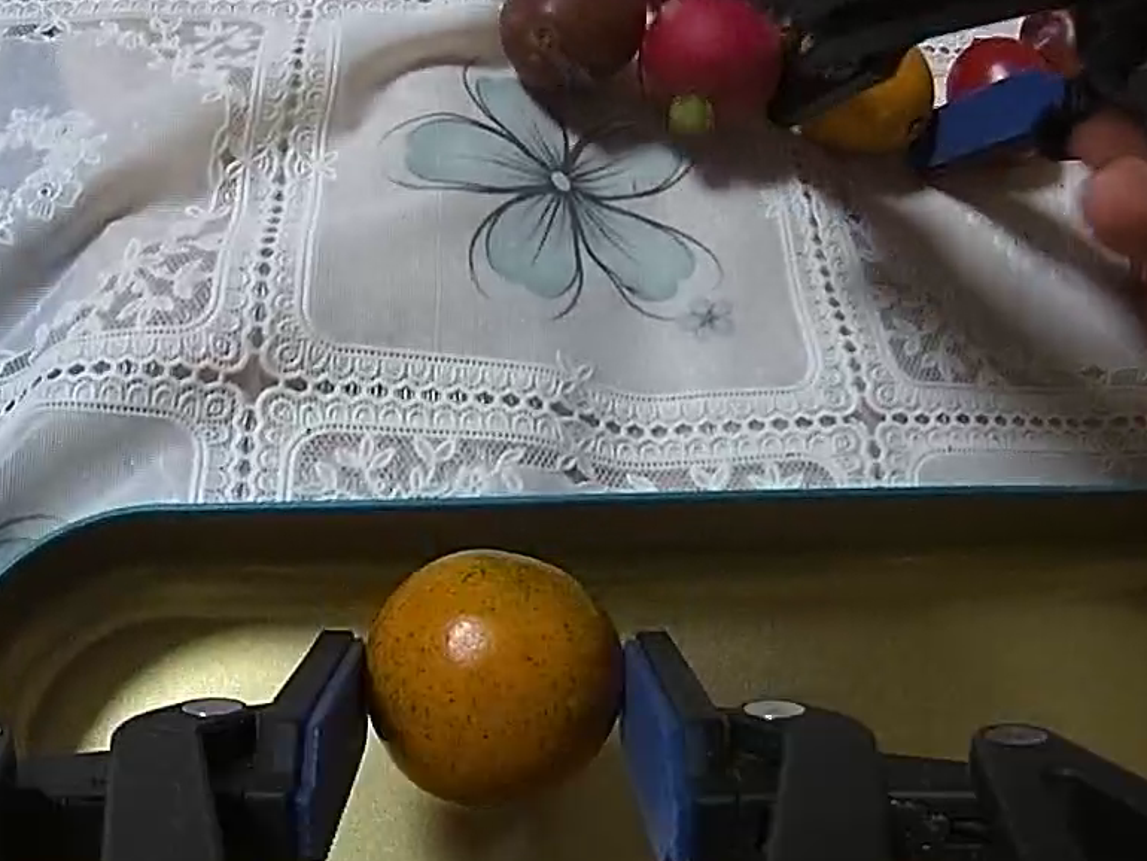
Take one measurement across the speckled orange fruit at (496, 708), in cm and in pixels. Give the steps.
Physical size ~ 3.4 cm
Endpoints: (488, 550), (502, 805)
Apparent size = sqrt((502 - 488)**2 + (805 - 550)**2) = 255 px
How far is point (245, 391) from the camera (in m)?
0.215
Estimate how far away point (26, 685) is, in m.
0.185
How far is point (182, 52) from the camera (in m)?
0.259
